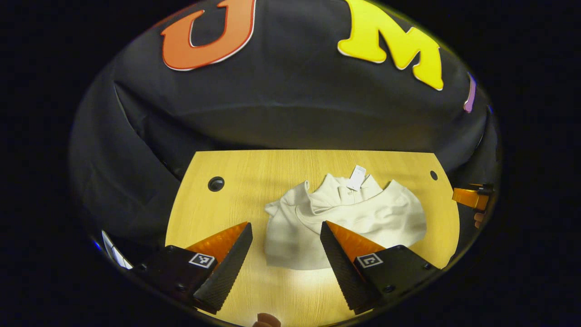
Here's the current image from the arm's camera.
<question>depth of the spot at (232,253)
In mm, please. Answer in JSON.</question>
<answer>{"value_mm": 84}</answer>
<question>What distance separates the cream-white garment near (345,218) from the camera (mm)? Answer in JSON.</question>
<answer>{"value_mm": 325}</answer>
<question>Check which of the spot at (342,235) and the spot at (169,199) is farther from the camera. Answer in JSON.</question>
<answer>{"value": "spot at (169,199)"}</answer>
